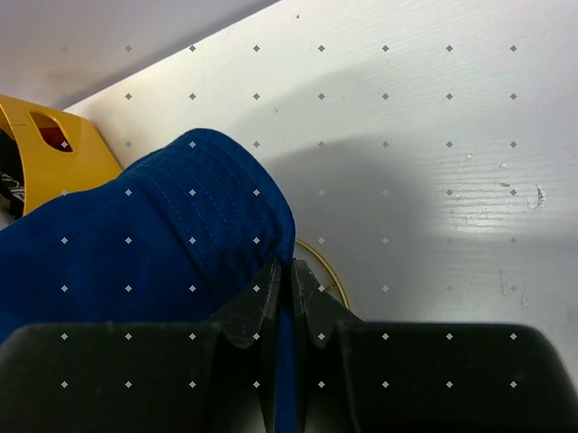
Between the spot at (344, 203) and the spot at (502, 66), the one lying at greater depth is the spot at (344, 203).
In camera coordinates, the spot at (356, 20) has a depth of 25.2 cm.
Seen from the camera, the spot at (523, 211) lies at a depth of 19.4 cm.
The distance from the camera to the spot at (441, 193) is 22.0 cm.
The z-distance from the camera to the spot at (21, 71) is 43.5 cm.
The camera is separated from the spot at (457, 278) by 21.5 cm.
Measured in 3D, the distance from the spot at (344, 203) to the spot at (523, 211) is 11.1 cm.
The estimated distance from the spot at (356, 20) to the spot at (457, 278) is 19.0 cm.
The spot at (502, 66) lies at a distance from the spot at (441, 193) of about 7.8 cm.
